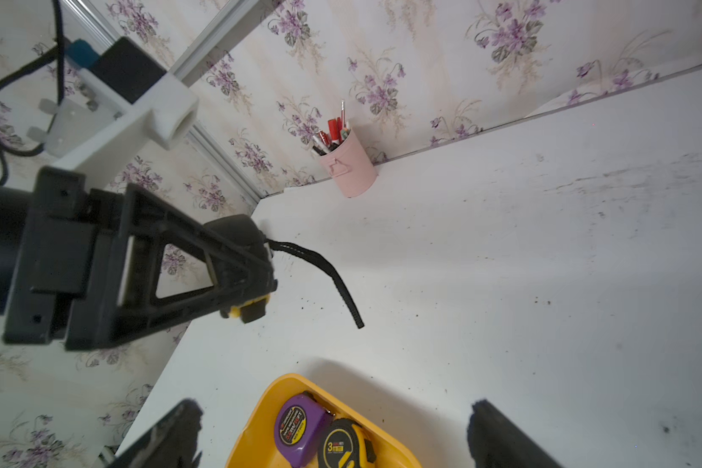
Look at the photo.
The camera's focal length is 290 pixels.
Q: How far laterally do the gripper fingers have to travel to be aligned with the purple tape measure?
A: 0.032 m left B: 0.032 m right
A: A
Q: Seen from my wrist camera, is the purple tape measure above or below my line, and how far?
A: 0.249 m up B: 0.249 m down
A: B
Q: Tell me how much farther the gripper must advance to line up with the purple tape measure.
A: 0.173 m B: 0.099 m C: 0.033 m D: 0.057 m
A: A
